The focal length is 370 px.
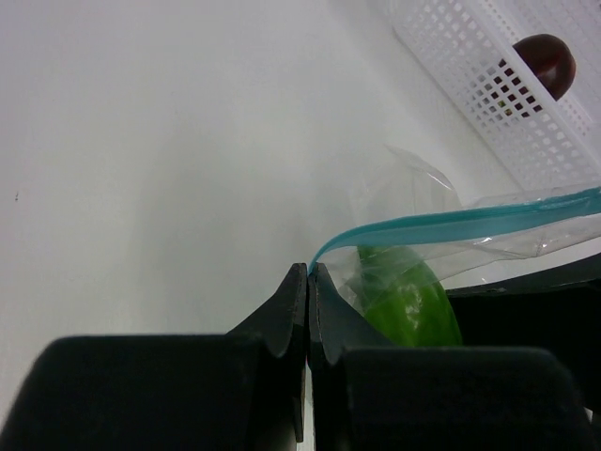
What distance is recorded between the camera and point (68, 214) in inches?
10.03

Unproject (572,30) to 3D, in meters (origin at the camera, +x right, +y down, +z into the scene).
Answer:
(0.341, -0.250, 0.464)

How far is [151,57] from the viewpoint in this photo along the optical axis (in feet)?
1.001

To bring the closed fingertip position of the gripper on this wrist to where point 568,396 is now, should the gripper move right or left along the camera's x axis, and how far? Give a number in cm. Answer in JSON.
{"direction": "right", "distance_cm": 2.2}

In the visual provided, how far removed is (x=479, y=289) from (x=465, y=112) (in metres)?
0.309

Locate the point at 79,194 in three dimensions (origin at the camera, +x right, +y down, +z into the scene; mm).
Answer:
(-162, -23, 260)

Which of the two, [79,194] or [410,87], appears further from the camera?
[410,87]

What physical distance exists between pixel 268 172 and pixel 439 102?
223mm

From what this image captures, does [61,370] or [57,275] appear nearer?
[61,370]

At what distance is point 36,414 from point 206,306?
0.250 m

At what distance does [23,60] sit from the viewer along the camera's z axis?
0.270 meters

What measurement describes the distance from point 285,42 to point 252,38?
3.3 cm

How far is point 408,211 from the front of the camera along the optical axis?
35.7cm

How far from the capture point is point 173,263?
0.271 meters

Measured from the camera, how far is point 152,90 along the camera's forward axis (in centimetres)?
29.8

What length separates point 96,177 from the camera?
26.7cm

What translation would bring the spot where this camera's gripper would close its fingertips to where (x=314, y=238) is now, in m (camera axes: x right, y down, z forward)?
(0.007, -0.009, 0.165)

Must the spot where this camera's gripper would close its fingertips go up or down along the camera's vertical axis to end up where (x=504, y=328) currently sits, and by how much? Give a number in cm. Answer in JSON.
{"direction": "down", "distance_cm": 2.1}

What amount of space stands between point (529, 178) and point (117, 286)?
0.409 metres

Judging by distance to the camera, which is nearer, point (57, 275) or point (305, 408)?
point (305, 408)

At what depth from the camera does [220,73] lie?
0.323 metres

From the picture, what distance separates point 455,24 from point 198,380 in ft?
1.273

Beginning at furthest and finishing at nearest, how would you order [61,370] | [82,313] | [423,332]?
[82,313] → [423,332] → [61,370]

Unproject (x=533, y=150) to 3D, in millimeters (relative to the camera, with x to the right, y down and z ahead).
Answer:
(226, -74, 359)

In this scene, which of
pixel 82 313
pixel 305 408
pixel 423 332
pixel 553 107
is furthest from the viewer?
pixel 553 107

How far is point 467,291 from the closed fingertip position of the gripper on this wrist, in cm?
6.9

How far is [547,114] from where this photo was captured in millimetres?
317
